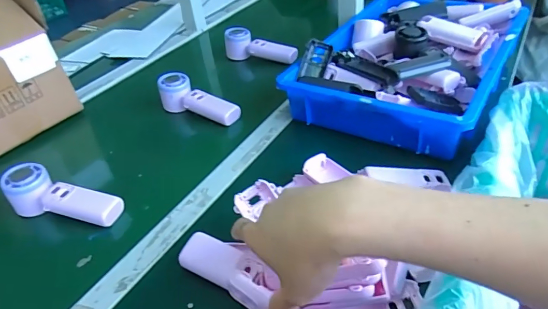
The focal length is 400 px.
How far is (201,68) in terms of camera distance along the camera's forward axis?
111.4 cm

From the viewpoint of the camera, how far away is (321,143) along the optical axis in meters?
0.631

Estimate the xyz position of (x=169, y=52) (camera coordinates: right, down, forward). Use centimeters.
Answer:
(-25.9, -25.4, 99.8)

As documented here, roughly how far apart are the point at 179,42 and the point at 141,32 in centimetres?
10.9

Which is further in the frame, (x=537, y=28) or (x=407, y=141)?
(x=537, y=28)

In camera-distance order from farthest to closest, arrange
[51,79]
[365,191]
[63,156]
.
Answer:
1. [63,156]
2. [51,79]
3. [365,191]

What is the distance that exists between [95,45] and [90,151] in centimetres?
36.0

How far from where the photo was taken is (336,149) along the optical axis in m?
0.621

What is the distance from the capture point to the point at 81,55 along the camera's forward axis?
0.999 metres

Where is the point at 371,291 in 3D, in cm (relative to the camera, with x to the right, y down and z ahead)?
(8.3, 11.8, 34.6)

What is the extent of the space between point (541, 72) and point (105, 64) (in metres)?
1.111

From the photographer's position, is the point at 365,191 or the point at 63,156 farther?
the point at 63,156

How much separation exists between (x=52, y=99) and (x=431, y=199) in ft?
2.307

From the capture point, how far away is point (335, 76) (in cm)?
64.3

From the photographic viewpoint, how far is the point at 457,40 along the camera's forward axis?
2.241 feet

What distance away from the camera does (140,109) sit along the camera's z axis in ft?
2.960

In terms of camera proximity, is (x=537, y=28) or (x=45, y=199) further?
(x=537, y=28)

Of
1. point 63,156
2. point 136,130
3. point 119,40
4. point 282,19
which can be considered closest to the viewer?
point 63,156

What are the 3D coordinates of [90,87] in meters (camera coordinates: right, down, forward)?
(-0.388, -0.141, 0.850)

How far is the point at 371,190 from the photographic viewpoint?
24.5 cm

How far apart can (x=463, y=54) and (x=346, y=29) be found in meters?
0.213

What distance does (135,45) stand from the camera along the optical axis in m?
1.004

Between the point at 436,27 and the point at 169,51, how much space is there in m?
0.620
